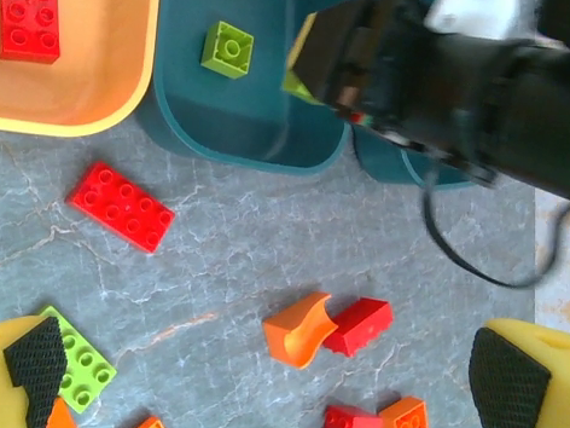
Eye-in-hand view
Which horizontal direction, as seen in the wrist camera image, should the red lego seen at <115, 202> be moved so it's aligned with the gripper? right
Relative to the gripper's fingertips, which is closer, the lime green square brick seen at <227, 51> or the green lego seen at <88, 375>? the green lego
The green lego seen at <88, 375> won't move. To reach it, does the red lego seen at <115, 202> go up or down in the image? down
